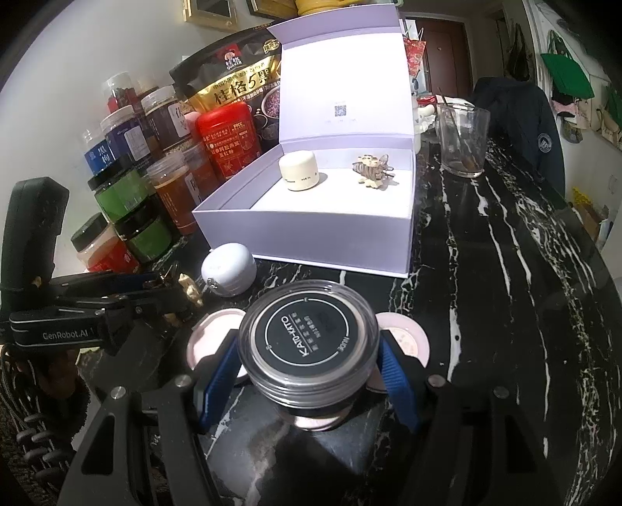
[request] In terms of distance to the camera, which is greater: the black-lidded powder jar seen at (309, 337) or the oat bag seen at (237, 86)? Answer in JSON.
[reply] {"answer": "oat bag"}
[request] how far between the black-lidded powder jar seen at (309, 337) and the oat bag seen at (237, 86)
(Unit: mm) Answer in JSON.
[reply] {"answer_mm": 477}
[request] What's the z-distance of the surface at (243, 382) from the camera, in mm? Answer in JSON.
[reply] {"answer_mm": 153}
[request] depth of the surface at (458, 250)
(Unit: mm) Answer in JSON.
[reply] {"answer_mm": 197}
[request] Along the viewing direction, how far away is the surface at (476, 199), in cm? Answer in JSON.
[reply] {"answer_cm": 25.0}
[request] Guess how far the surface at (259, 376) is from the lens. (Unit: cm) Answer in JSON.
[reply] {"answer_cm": 9.1}
